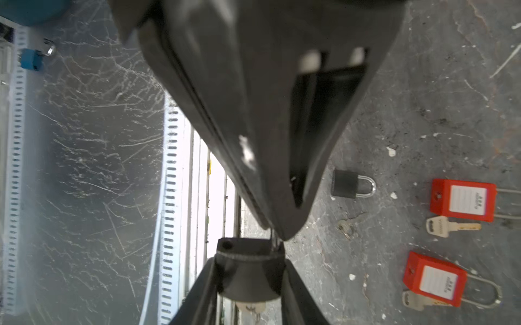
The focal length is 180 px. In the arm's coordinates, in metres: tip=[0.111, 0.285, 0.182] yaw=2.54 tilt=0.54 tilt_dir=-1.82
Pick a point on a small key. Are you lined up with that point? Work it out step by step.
Small key: at (345, 227)
Spot straight below the gripper: (246, 266)
Error right in the image: about 0.097 m
Error up in the image: about -0.027 m (as if seen from straight overhead; perspective puts the point's pixel above the landing spot)
Image right, in the arm's axes = (cos(yaw), sin(yaw)) = (cos(2.54), sin(2.54)) = (-0.824, 0.566)
Image up, in the arm's axes = (-sin(yaw), cos(yaw)) = (-0.566, -0.824)
Move = error right * image right + error up * image up = 0.097 * (-0.824, 0.566) + (-0.027) * (-0.566, -0.824) = (-0.065, 0.077) m
New position = tip + move = (0.111, 0.285) + (-0.065, 0.077) = (0.046, 0.362) m
Distance to move = sqrt((-0.065)^2 + 0.077^2) = 0.101 m
Lined up (within 0.02 m)? 0.101 >= 0.02, so no
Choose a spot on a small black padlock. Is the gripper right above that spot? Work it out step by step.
Small black padlock: at (247, 250)
Spot straight below the gripper: (246, 266)
Error right in the image: about 0.003 m
Error up in the image: about 0.012 m
Image right, in the arm's axes = (cos(yaw), sin(yaw)) = (cos(2.54), sin(2.54)) = (-0.824, 0.566)
Image up, in the arm's axes = (-sin(yaw), cos(yaw)) = (-0.566, -0.824)
Move = error right * image right + error up * image up = 0.003 * (-0.824, 0.566) + 0.012 * (-0.566, -0.824) = (-0.009, -0.008) m
New position = tip + move = (0.111, 0.285) + (-0.009, -0.008) = (0.102, 0.277) m
Distance to move = sqrt((-0.009)^2 + (-0.008)^2) = 0.012 m
Lined up (within 0.02 m)? 0.012 < 0.02, so yes
